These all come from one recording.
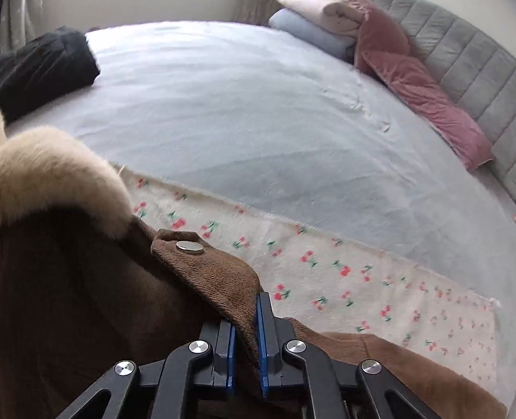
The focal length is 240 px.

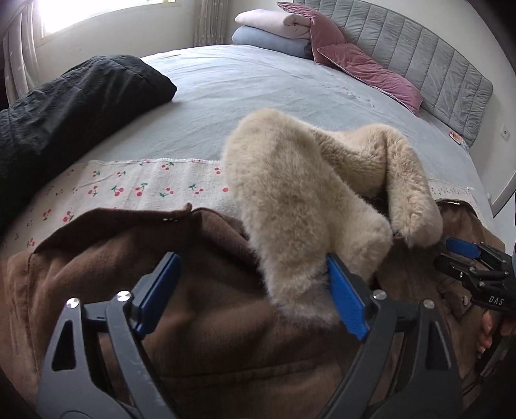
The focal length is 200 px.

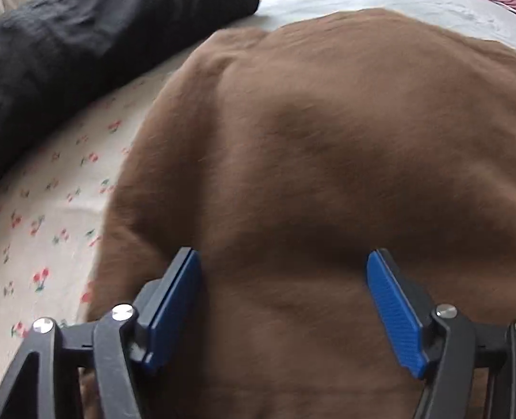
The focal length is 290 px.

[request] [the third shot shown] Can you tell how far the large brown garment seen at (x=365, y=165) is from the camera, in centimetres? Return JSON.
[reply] {"answer_cm": 11.6}
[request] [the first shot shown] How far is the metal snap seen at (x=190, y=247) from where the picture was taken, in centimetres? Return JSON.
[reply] {"answer_cm": 12.5}
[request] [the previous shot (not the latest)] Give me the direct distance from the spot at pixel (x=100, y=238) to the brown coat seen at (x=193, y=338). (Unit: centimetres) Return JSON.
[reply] {"answer_cm": 9.0}
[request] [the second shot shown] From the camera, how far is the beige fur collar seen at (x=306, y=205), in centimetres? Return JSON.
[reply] {"answer_cm": 10.5}
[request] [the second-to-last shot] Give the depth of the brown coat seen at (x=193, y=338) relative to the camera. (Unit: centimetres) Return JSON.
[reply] {"answer_cm": 8.1}
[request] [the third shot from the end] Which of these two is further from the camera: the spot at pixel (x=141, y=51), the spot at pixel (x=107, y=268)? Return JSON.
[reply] {"answer": "spot at pixel (x=141, y=51)"}
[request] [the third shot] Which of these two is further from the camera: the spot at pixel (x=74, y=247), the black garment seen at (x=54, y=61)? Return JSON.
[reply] {"answer": "black garment seen at (x=54, y=61)"}
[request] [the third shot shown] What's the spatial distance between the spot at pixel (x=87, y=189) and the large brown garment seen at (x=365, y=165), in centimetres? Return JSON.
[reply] {"answer_cm": 18.8}
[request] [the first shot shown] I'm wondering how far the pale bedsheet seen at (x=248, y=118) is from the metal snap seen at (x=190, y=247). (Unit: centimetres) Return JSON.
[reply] {"answer_cm": 24.1}
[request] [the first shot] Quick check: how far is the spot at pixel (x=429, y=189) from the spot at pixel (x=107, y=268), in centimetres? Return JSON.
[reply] {"answer_cm": 46.6}
